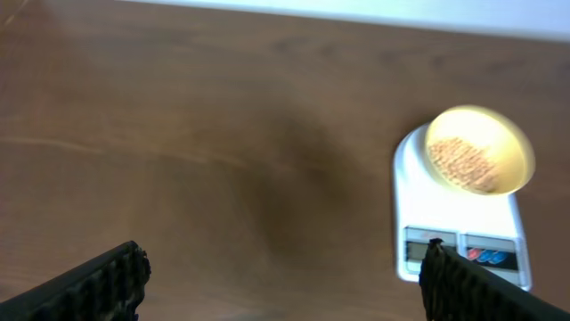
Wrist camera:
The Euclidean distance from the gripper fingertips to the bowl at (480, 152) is 15.2 in.
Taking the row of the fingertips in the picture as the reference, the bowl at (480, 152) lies above it.
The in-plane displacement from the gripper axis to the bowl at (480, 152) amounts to 10.1 in right and 3.3 in down.
